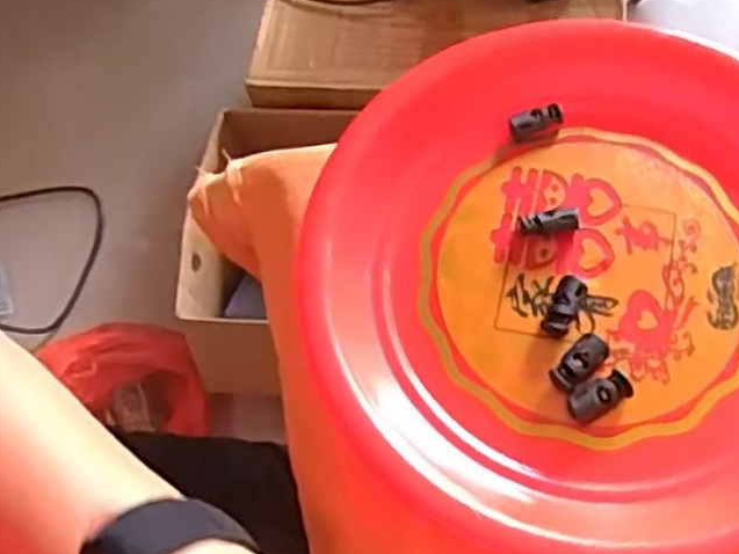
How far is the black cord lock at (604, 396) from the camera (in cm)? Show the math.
Endpoints: (569, 414), (628, 379)
True size: about 2.9 cm
Apparent size = sqrt((628 - 569)^2 + (414 - 379)^2) = 69 px
Focal length: about 850 px
Depth = focal length * true size / apparent size = 850 * 2.9 / 69 = 35.7 cm
